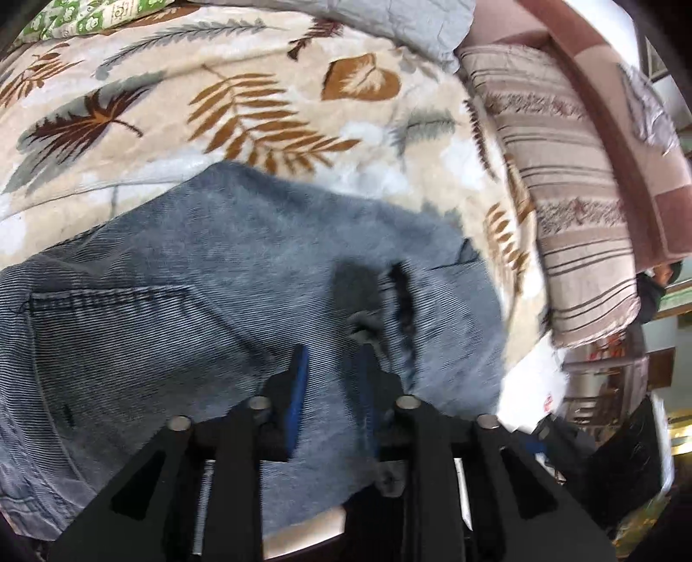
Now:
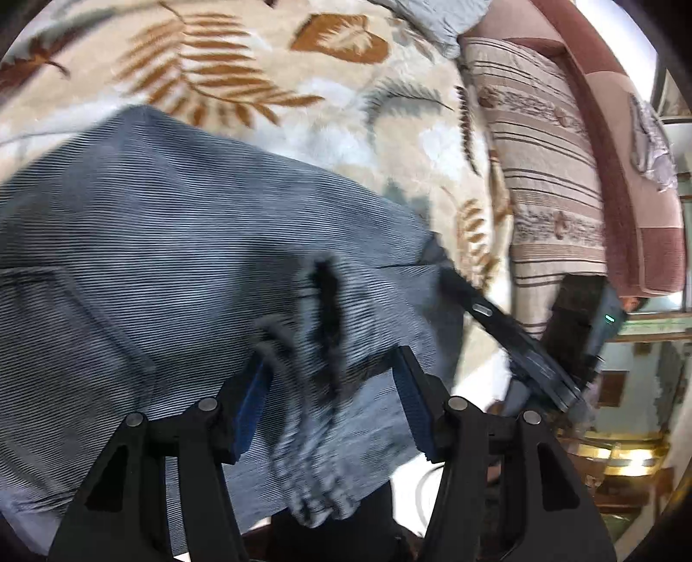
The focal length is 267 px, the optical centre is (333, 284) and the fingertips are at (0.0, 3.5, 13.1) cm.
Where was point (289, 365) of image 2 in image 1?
[378, 342]
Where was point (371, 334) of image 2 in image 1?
[434, 315]
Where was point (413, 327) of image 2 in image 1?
[462, 314]
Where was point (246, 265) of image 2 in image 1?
[336, 277]
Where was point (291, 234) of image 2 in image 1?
[365, 252]
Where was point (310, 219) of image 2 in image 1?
[376, 240]
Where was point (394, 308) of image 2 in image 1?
[446, 298]
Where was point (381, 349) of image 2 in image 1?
[441, 326]
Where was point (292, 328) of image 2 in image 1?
[378, 316]
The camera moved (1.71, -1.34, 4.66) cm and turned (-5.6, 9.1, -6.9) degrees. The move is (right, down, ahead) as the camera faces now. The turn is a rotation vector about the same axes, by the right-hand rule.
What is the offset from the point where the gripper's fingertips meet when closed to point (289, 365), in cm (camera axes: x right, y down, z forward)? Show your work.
In image 1: (378, 342)
Lens distortion: small
Without the rotation = (378, 342) rotated by (5.6, -9.1, 6.9) degrees = (329, 317)
Disparity in y = 317 - 365 = -48 px
Pixels from centre = 317 - 284 = 33 px
Depth = (focal length × move down - pixels from centre × move ahead) / disparity = (267 × (-1.34) - 33 × 4.66) / (-48) = (-357.78 - 153.78) / (-48) = -511.56 / (-48) = 10.7 cm
Right of the camera ≈ -1.8 cm
Down from the camera ≈ 3.4 cm
From the fingertips = (right, down, depth) - fingertips = (-1.8, 3.4, 10.7) - (0.0, 3.5, 13.1) = (-1.8, -0.1, -2.4) cm
Would the fingertips close on that exact spot? yes
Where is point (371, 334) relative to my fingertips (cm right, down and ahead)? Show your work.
In image 1: (434, 315)
Lens distortion: small
Without the rotation = (434, 315) rotated by (5.6, -9.1, 6.9) degrees = (385, 297)
Disparity in y = 297 - 334 = -37 px
Pixels from centre = 297 - 284 = 13 px
Depth = (focal length × move down - pixels from centre × move ahead) / disparity = (267 × (-1.34) - 13 × 4.66) / (-37) = (-357.78 - 60.58) / (-37) = -418.36 / (-37) = 11.3 cm
Right of the camera = (x - centre x) × depth / focal length = (371 - 333) × 11.3 / 267 = 1.6 cm
Down from the camera = (y - centre y) × depth / focal length = (334 - 284) × 11.3 / 267 = 2.1 cm
From the fingertips = (right, down, depth) - fingertips = (1.6, 2.1, 11.3) - (0.0, 3.5, 13.1) = (1.6, -1.4, -1.8) cm
Would the fingertips close on that exact spot? maybe
